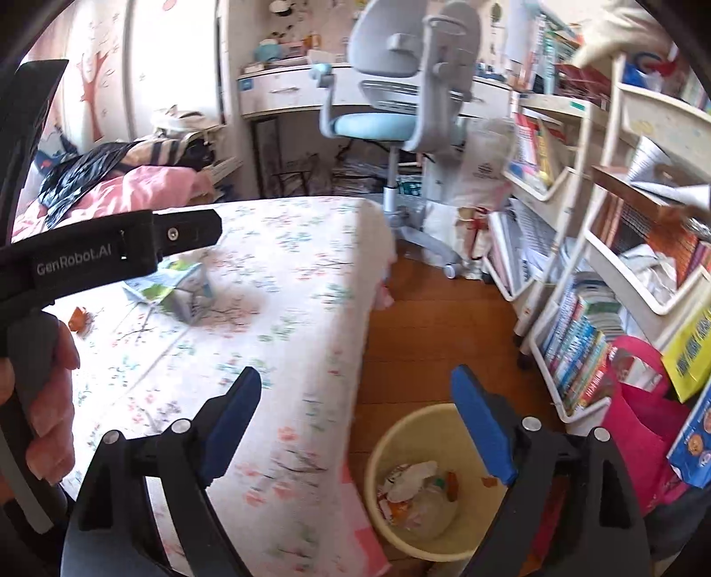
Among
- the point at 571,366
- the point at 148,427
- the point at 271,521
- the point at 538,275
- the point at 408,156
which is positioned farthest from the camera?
the point at 408,156

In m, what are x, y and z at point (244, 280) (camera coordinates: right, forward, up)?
(-0.116, 0.268, 0.019)

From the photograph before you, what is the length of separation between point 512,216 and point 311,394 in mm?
805

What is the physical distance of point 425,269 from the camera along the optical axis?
3.361ft

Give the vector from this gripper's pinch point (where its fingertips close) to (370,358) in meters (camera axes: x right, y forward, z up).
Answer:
(0.040, 0.596, -0.125)

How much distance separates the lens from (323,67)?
1.801ft

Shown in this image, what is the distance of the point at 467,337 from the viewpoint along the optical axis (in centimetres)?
76.6

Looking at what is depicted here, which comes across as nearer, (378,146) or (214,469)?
(214,469)

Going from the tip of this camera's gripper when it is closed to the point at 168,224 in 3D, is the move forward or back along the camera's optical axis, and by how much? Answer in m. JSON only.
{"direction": "back", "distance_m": 0.043}

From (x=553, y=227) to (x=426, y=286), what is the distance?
1.626ft

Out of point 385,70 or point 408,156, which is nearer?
point 385,70

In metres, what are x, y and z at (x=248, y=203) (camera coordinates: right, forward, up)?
(-0.187, 0.432, 0.165)

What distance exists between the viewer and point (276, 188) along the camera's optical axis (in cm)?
137.5

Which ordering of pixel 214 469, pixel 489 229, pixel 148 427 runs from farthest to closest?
1. pixel 489 229
2. pixel 148 427
3. pixel 214 469

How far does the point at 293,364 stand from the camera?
0.607 ft

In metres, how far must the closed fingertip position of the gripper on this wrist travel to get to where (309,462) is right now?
0.060

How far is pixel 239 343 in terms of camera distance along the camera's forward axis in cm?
20.1

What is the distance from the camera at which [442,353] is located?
728 mm

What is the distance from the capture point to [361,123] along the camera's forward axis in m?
0.626

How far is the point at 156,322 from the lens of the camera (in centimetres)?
22.0

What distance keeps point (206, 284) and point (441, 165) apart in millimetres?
966

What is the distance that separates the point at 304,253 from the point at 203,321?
5.27 inches

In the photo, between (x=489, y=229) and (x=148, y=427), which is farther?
(x=489, y=229)

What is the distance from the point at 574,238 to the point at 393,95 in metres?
0.593

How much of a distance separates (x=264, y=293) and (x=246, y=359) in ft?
0.260

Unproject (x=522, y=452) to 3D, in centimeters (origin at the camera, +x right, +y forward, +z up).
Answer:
(4.9, 6.0, -4.5)

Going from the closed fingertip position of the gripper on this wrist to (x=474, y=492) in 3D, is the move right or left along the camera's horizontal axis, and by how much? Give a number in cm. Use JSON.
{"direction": "right", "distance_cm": 20.6}
